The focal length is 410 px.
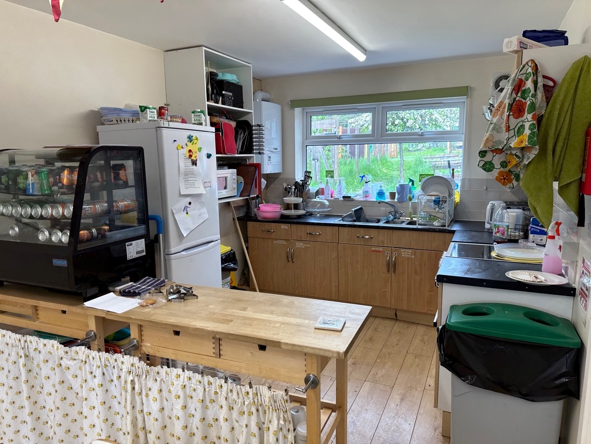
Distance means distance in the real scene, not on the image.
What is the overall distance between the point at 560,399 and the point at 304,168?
361cm

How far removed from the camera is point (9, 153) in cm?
216

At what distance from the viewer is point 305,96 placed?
15.3 feet

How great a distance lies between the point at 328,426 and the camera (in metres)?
1.68

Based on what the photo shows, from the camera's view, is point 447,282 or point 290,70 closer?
point 447,282

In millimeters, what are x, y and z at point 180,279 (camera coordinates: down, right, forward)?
(391, -781, 2801)

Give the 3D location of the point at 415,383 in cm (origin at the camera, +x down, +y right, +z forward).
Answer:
(110, 82, 281)

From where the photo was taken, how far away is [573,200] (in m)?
1.67

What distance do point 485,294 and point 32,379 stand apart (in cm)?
220

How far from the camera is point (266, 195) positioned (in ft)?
16.3

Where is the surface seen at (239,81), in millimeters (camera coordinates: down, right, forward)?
(-1345, -538, 3949)

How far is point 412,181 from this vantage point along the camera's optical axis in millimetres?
4379

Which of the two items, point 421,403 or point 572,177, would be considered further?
point 421,403

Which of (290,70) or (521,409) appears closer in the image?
(521,409)

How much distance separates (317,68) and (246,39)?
1.27 m

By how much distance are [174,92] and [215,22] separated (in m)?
0.88

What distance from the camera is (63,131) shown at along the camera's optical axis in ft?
8.75

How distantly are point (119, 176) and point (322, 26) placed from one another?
1.60 metres

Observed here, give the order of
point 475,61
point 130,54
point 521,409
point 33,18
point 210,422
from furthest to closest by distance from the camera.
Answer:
1. point 475,61
2. point 130,54
3. point 33,18
4. point 521,409
5. point 210,422

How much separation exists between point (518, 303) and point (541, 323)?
0.13 meters

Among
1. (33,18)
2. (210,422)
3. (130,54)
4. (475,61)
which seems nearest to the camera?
(210,422)

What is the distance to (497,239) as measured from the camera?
2.95 m

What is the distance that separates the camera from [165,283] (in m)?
2.10
